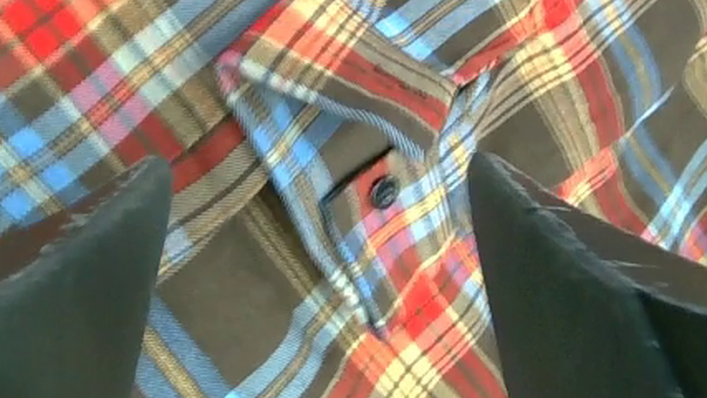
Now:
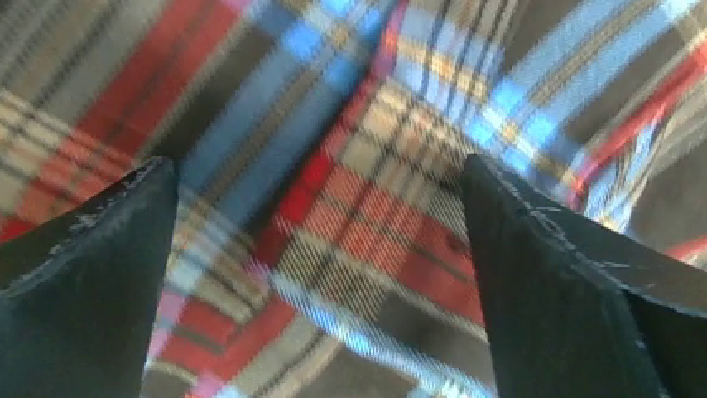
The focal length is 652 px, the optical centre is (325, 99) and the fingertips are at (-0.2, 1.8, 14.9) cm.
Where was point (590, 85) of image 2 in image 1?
[449, 30]
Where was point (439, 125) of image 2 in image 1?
[356, 14]
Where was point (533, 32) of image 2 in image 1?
out of view
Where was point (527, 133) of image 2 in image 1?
[414, 48]
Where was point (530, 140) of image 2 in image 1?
[416, 53]
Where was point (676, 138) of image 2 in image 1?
[502, 100]
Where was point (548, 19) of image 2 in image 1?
out of view
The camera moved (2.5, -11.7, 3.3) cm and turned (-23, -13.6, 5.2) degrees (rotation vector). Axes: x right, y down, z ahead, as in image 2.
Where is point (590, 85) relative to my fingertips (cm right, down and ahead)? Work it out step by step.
In image 1: (449, 30)
Lens distortion: small
With the camera's turn undone = (449, 30) rotated by (23, 13.6, -5.2) degrees = (633, -307)
Disparity in y = -307 − 85 = -392 px
Pixels from centre = -307 − 99 = -406 px
Depth = (focal length × move down − pixels from centre × move ahead) / disparity = (652 × (-11.7) − (-406) × 3.3) / (-392) = (-7628.4 − (-1339.8)) / (-392) = -6288.6 / (-392) = 16.0 cm
Right of the camera = (x − centre x) × depth / focal length = (590 − 325) × 16.0 / 652 = 6.5 cm
Down from the camera = (y − centre y) × depth / focal length = (85 − 99) × 16.0 / 652 = -0.3 cm
From the fingertips = (right, down, depth) − fingertips = (6.5, -0.3, 16.0) − (-0.2, 1.8, 14.9) = (6.7, -2.1, 1.1) cm
Between the fingers? no
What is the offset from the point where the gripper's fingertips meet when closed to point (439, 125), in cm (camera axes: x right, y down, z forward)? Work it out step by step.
In image 1: (356, 14)
Lens distortion: small
With the camera's turn undone = (356, 14) rotated by (23, 13.6, -5.2) degrees = (512, -307)
Disparity in y = -307 − 125 = -432 px
Pixels from centre = -307 − 99 = -406 px
Depth = (focal length × move down − pixels from centre × move ahead) / disparity = (652 × (-11.7) − (-406) × 3.3) / (-432) = (-7628.4 − (-1339.8)) / (-432) = -6288.6 / (-432) = 14.6 cm
Right of the camera = (x − centre x) × depth / focal length = (439 − 325) × 14.6 / 652 = 2.6 cm
Down from the camera = (y − centre y) × depth / focal length = (125 − 99) × 14.6 / 652 = 0.6 cm
From the fingertips = (right, down, depth) − fingertips = (2.6, 0.6, 14.6) − (-0.2, 1.8, 14.9) = (2.8, -1.2, -0.3) cm
Between the fingers? maybe
